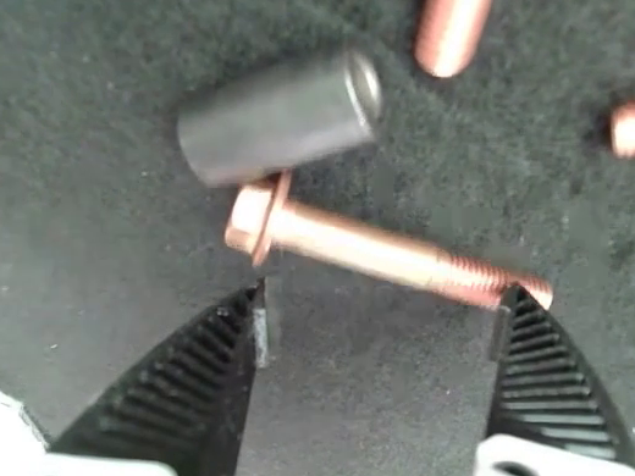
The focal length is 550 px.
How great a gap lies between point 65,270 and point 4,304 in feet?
0.124

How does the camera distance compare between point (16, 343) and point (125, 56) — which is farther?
point (16, 343)

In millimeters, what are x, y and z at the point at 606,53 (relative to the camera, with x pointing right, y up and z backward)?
(41, 26, -77)

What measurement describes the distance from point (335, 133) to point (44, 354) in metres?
0.145

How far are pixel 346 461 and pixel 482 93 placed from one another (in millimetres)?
133

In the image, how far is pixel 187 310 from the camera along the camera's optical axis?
14.8 cm

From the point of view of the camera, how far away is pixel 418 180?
0.336 feet

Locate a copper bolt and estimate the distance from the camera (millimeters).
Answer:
[370, 249], 111 millimeters

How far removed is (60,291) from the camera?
16.0cm

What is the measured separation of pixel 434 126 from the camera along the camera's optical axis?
0.309 feet

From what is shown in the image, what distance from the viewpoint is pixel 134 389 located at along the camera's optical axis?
92 millimetres

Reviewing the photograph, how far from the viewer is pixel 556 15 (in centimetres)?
7.7

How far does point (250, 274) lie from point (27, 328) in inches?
3.61

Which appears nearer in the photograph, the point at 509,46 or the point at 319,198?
the point at 509,46

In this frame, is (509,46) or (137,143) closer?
(509,46)

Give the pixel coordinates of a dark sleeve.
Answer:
(280, 119)

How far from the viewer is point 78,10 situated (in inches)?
3.91

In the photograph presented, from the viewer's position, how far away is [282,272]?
0.432ft

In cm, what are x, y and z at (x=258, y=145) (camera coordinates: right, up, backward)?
(-1.0, 1.6, -9.7)
